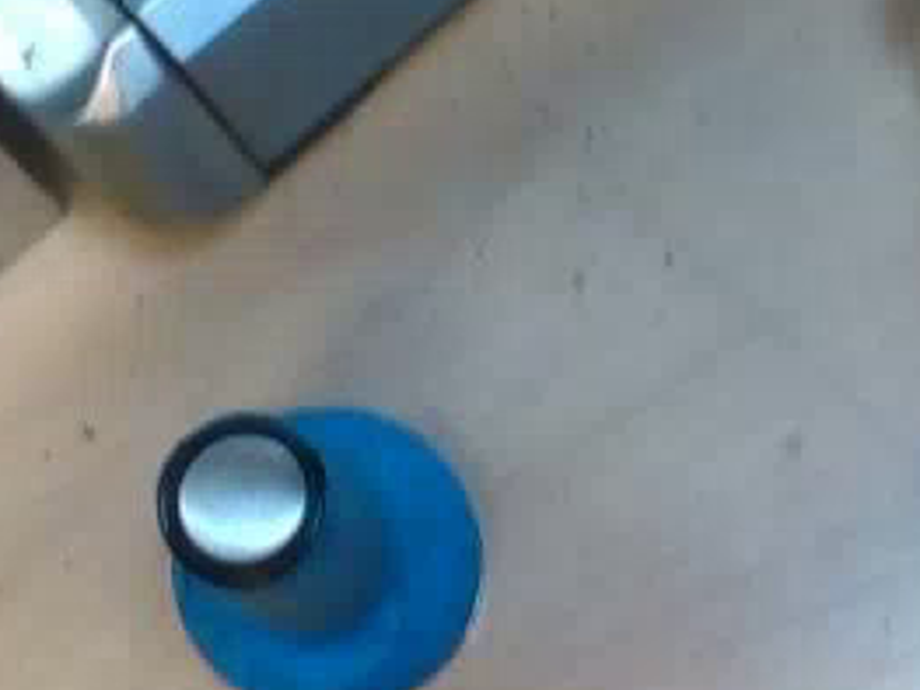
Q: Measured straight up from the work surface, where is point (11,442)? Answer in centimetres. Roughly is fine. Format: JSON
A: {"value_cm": 0}
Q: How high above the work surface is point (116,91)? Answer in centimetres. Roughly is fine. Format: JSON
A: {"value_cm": 5}
